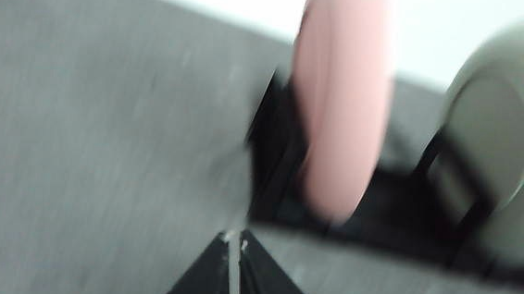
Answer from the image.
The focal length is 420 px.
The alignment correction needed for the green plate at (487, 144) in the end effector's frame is 21cm right and 6cm down.
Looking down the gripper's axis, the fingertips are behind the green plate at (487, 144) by 23cm.
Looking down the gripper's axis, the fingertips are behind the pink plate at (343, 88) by 15cm.
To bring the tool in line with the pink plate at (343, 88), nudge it right.
